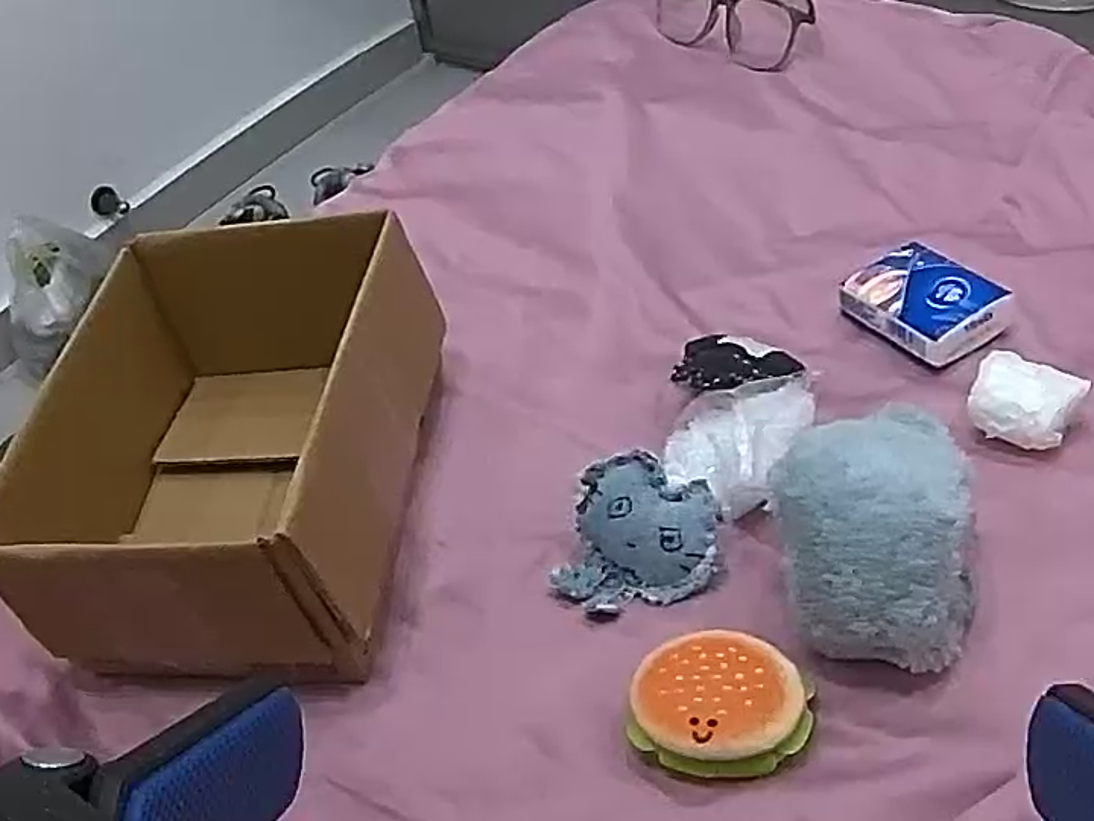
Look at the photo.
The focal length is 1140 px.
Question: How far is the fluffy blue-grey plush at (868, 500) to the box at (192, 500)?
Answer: That's roughly 34.3 centimetres.

